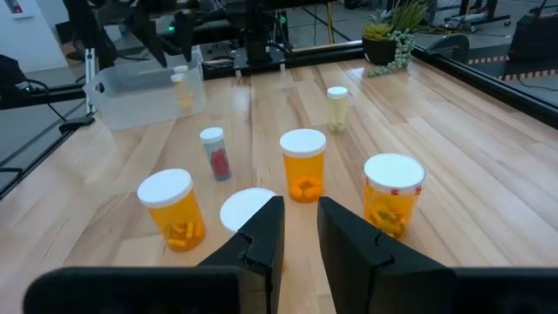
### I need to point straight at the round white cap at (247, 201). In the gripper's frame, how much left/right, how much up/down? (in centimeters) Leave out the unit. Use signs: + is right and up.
-3.2, -4.6

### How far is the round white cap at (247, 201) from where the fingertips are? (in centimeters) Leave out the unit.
10.4

